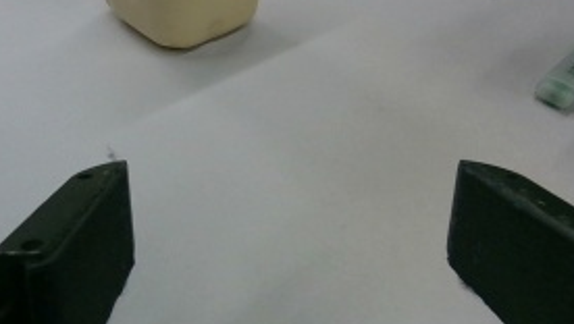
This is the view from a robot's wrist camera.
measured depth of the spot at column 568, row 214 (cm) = 7.7
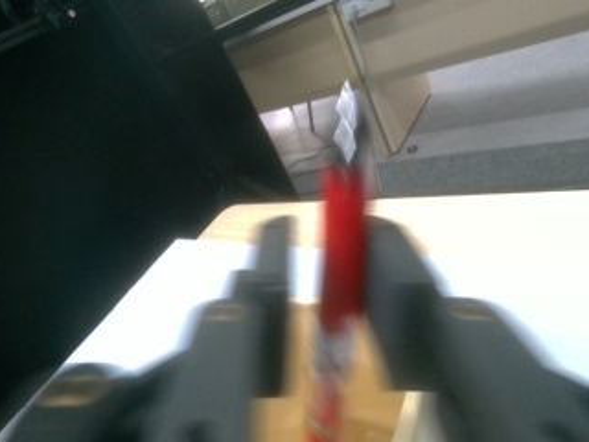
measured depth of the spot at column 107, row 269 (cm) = 125.7
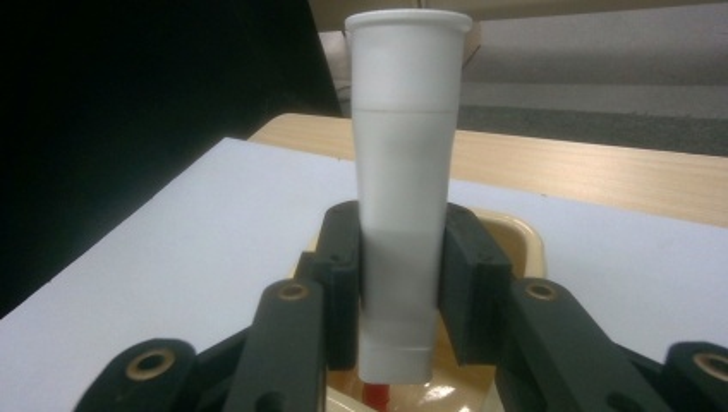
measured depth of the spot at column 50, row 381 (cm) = 27.6
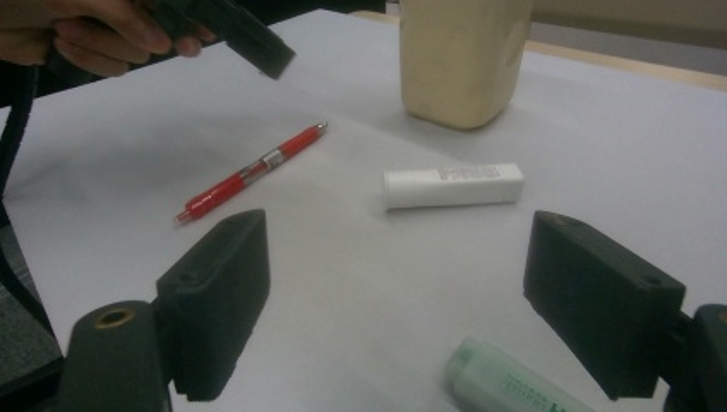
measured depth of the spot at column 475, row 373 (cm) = 15.1
